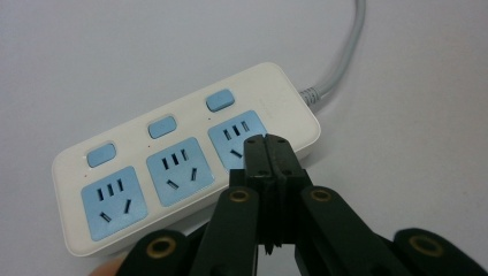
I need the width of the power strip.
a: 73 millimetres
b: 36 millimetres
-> a: 73 millimetres
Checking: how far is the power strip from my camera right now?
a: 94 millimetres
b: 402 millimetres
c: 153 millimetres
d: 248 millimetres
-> c: 153 millimetres
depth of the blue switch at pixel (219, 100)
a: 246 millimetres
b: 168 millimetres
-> b: 168 millimetres
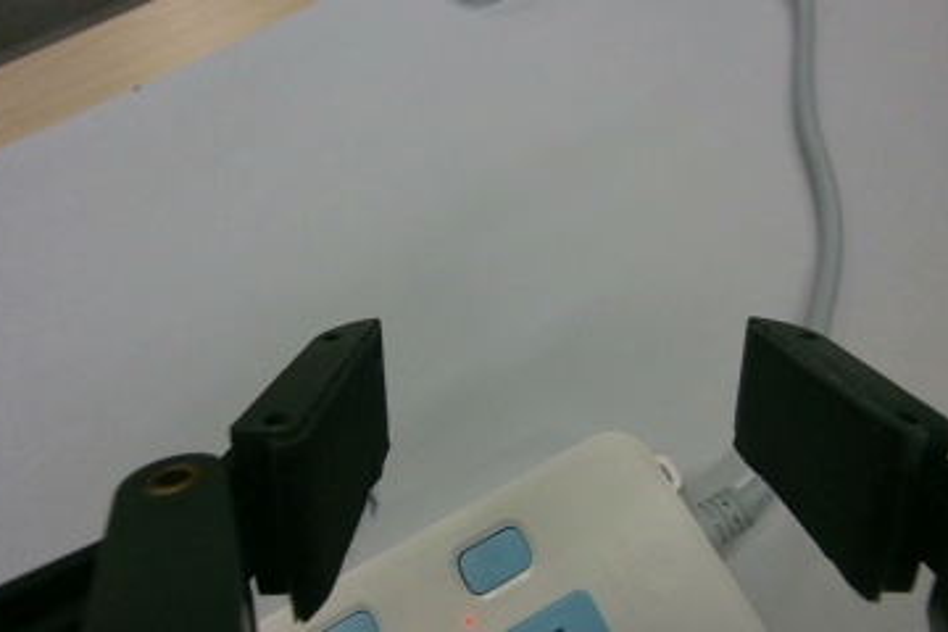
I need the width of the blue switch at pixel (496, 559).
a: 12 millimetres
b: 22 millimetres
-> a: 12 millimetres
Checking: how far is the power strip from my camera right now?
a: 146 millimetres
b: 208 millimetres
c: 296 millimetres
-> a: 146 millimetres
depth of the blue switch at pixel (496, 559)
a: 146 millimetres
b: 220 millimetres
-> a: 146 millimetres
